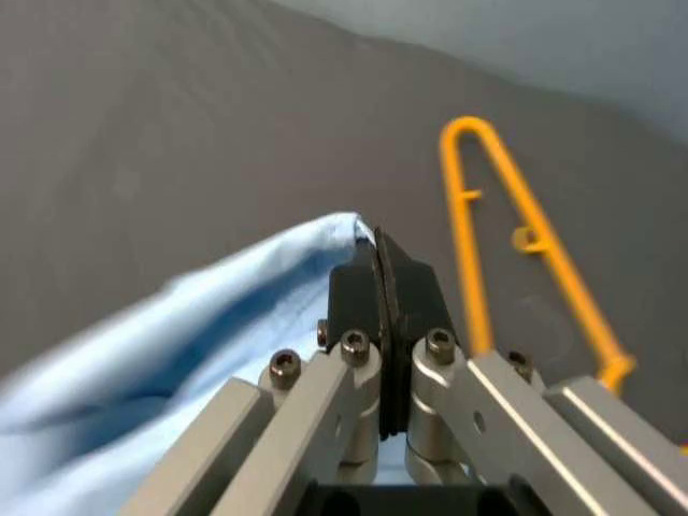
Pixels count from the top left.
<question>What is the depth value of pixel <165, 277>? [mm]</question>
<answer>306 millimetres</answer>
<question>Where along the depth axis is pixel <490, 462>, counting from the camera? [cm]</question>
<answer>7.4 centimetres</answer>
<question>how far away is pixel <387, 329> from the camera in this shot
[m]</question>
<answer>0.103 metres</answer>
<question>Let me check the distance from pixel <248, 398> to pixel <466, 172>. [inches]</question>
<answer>13.2 inches</answer>
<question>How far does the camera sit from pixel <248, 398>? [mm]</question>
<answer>75 millimetres</answer>
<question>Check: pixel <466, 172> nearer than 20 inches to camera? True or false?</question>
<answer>True</answer>
